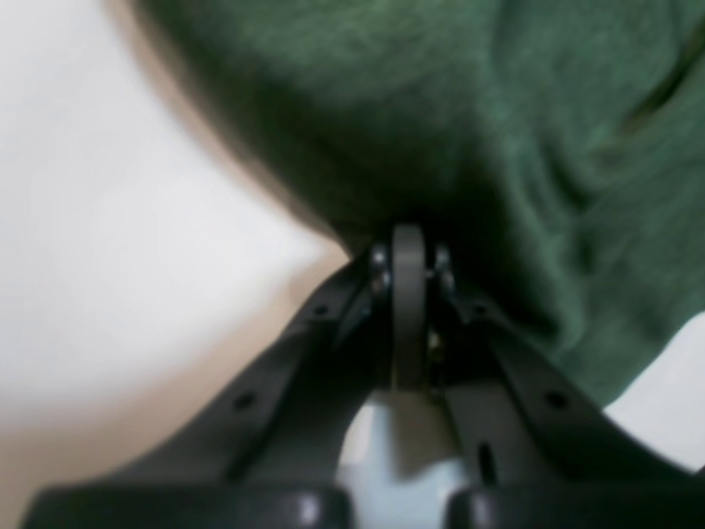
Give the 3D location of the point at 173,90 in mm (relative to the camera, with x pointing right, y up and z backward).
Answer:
(-53, 53, -129)

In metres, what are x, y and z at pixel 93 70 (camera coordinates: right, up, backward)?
(-0.076, 0.058, -0.129)

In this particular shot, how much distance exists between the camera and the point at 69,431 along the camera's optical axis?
126 millimetres

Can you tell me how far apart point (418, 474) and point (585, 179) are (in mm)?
113

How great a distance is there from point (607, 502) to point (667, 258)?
13.5 cm

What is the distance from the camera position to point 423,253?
0.100 m

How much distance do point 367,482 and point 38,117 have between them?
0.489ft

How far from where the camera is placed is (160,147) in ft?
0.424

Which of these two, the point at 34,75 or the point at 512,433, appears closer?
the point at 512,433

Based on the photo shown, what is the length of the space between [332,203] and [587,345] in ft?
0.326

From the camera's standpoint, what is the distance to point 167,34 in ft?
0.411

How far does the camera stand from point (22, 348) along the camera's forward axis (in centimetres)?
12.7

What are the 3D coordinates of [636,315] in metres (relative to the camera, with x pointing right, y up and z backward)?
(0.102, -0.018, -0.130)

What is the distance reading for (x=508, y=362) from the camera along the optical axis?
0.221 ft

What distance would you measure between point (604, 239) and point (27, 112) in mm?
186

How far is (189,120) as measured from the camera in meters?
0.130

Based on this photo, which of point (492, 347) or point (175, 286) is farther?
point (175, 286)

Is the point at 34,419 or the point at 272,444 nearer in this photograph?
the point at 272,444

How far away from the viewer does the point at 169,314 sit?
5.05 inches

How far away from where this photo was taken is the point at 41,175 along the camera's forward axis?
0.129 meters

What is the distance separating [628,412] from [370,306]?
0.121m
